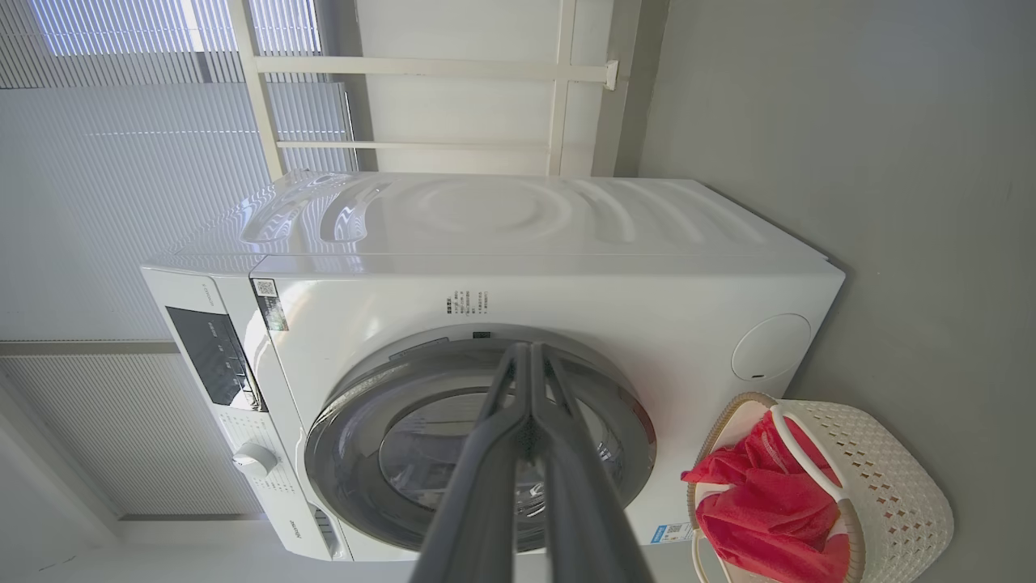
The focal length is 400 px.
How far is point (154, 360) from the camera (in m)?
1.374
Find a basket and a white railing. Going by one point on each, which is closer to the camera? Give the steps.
Basket: at (897, 517), depth ≈ 32.4 cm
White railing: at (559, 71), depth ≈ 97.6 cm
Depths: 32.4 < 97.6
Closer: basket
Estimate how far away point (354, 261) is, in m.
0.439
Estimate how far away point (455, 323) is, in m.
0.435
